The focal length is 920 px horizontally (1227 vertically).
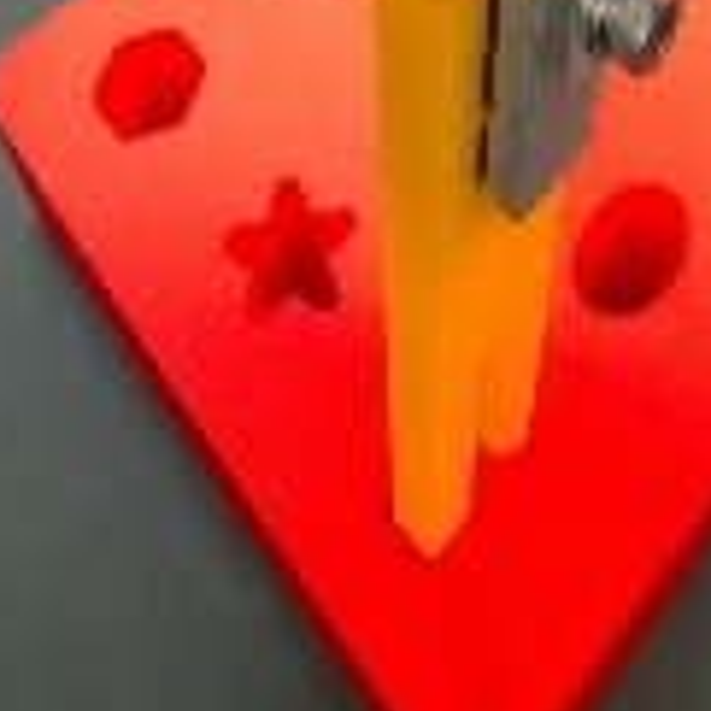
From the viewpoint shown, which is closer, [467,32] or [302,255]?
[467,32]

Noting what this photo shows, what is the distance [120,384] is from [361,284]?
9.9 centimetres

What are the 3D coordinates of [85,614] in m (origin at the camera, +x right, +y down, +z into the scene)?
(-0.079, 0.057, 0.280)

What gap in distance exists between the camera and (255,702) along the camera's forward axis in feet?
0.865

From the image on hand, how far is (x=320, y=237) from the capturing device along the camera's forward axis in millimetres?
269

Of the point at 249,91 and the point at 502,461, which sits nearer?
the point at 502,461

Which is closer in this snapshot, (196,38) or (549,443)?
(549,443)

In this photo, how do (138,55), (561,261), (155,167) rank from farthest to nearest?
(138,55)
(155,167)
(561,261)

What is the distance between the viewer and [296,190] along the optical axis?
0.271m

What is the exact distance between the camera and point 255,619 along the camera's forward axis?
0.272 metres

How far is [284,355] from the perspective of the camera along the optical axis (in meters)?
0.247

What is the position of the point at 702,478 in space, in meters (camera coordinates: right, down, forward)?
(0.084, 0.022, 0.219)

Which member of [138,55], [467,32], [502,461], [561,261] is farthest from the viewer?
[138,55]

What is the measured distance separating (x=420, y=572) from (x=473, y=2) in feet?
0.415

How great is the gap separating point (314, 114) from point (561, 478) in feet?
0.369

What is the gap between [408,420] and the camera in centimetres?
18.5

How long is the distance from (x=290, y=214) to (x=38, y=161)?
0.257 ft

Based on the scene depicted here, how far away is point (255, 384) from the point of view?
0.245 meters

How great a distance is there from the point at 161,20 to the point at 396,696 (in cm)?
18.0

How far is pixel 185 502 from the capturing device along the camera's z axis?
29.0 cm

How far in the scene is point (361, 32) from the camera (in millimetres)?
288

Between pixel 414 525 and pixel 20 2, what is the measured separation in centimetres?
26.9

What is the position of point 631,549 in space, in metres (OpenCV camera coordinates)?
(0.065, 0.034, 0.215)
